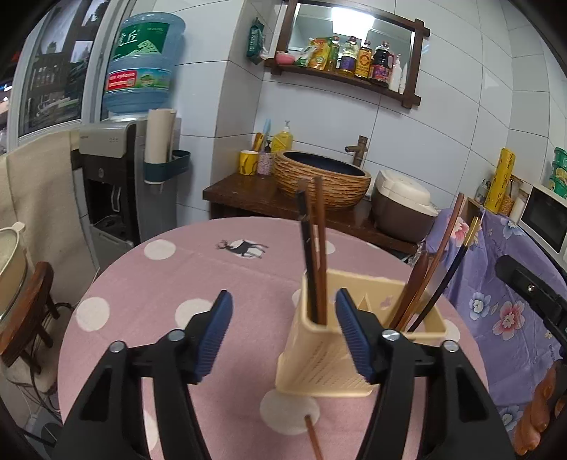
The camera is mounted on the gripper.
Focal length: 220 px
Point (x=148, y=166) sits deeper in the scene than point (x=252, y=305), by 8 in.
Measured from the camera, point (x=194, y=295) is 13 in away.
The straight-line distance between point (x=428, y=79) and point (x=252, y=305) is 50 in.
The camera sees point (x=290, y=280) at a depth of 16 in.
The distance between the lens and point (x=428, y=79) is 27 in.
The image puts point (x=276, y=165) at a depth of 30 in.
